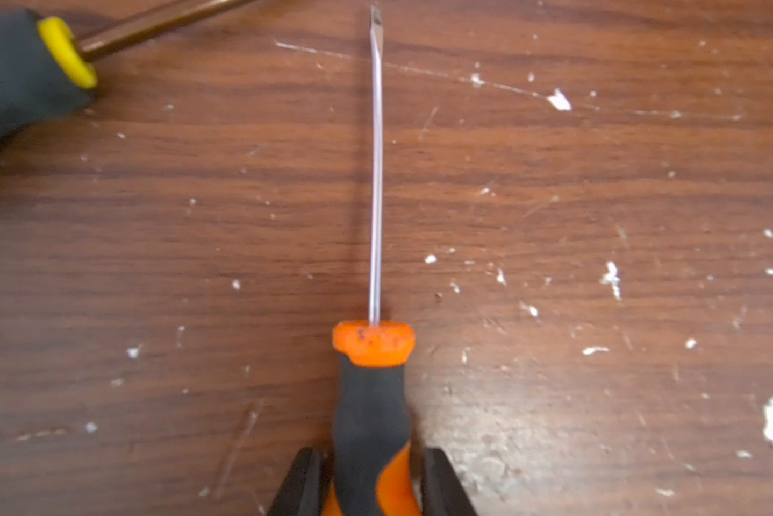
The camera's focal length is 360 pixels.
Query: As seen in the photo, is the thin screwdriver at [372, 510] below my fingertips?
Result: yes
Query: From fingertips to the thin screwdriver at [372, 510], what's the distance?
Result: 0.026 m
